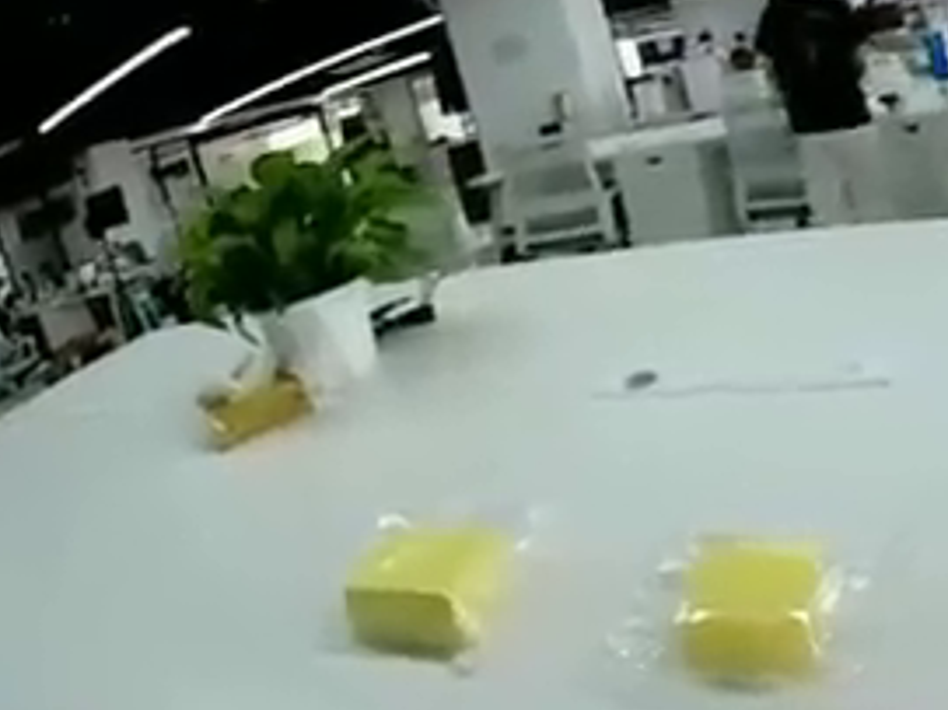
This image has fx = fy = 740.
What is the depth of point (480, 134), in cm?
566.1
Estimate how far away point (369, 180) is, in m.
0.95
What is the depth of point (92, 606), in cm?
61.8
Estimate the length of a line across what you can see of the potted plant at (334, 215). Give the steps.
True size ≈ 29.9 cm
Edges: (256, 328), (382, 147)
Size in the image = √((382 - 256)² + (328 - 147)²) = 221 px
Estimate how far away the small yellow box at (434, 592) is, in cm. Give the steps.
True size ≈ 9.7 cm
Edges: (348, 592), (498, 592)
Size in the image = 498 - 348 = 150 px
Depth = focal length · true size / size in the image = 740 · 9.7 / 150 = 47.9 cm
